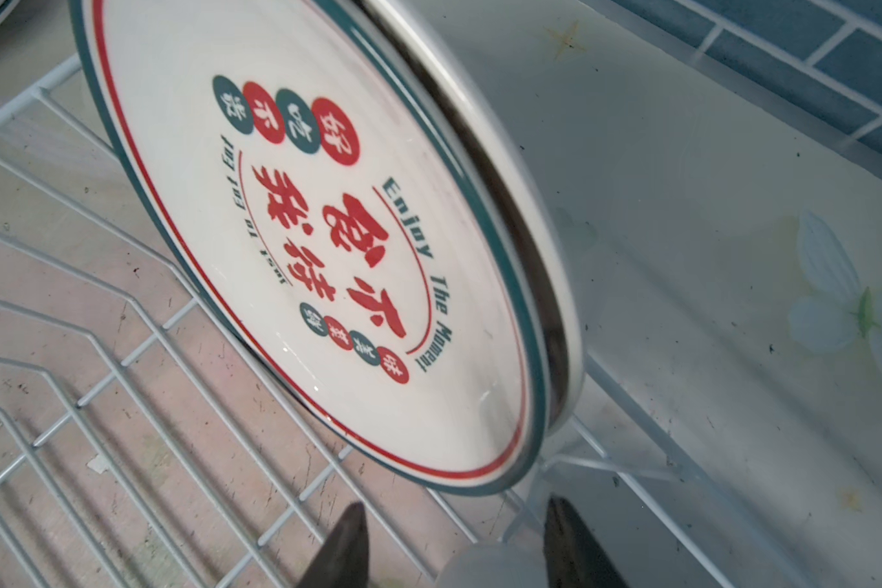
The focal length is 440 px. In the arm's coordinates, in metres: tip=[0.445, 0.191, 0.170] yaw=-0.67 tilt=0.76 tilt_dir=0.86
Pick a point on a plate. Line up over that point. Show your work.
Plate: pixel (327, 209)
Going straight down, the gripper lands at: (439, 474)
Error right in the picture ~ -0.035 m
Error up in the picture ~ 0.077 m
Picture right, in the arm's axes = (cos(yaw), sin(yaw)) = (cos(-0.67), sin(-0.67)) = (0.784, -0.621)
Picture up, in the arm's axes = (-sin(yaw), cos(yaw)) = (0.621, 0.784)
Move = error right * picture right + error up * picture up = -0.035 * (0.784, -0.621) + 0.077 * (0.621, 0.784) = (0.020, 0.082) m
Target = tip + move = (0.445, 0.191) + (0.020, 0.082) = (0.465, 0.273) m
Distance to move = sqrt(0.020**2 + 0.082**2) = 0.084 m
Already lined up (within 0.02 m)? 0.084 >= 0.02, so no
